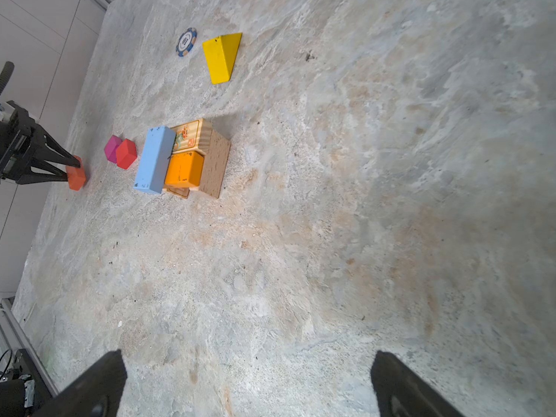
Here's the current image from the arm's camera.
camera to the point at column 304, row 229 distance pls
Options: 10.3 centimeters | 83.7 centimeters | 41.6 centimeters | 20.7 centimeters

20.7 centimeters

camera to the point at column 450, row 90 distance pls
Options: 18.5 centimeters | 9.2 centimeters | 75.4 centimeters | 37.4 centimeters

18.5 centimeters

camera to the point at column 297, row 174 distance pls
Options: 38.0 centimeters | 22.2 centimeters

22.2 centimeters

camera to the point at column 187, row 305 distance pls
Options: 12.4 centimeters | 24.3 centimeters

24.3 centimeters

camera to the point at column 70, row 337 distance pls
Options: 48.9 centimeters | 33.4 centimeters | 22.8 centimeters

33.4 centimeters

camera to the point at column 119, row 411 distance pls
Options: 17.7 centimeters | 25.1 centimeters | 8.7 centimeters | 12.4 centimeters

25.1 centimeters

